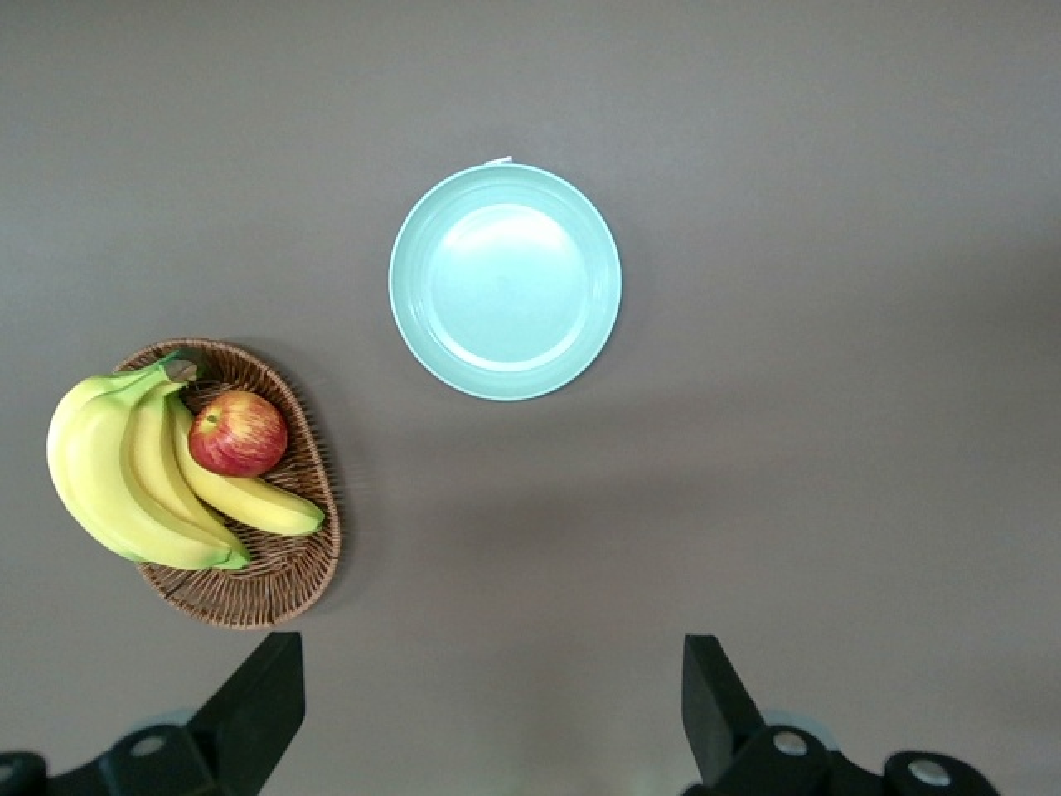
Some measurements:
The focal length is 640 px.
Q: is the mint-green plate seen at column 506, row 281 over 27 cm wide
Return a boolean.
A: False
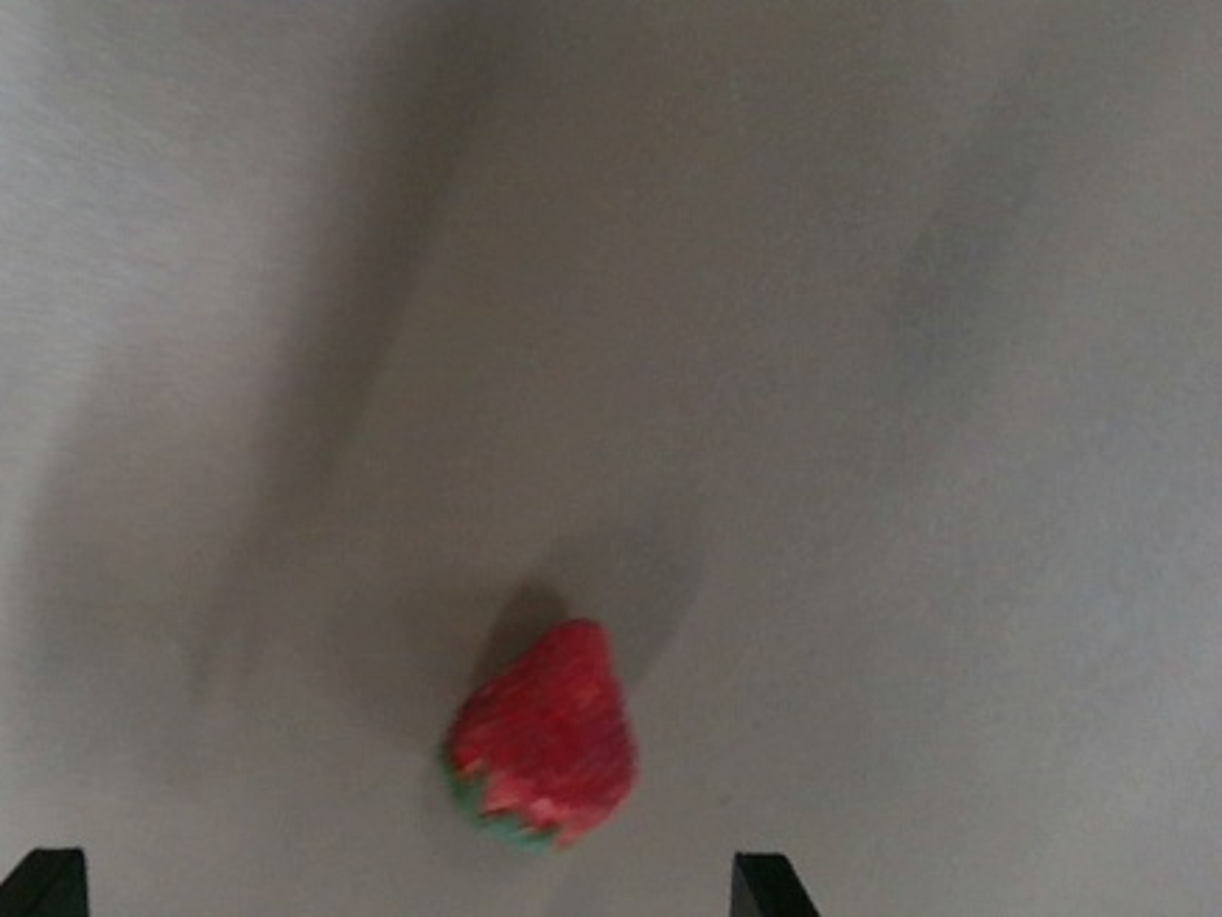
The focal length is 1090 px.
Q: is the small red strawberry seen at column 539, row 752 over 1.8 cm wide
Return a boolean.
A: True
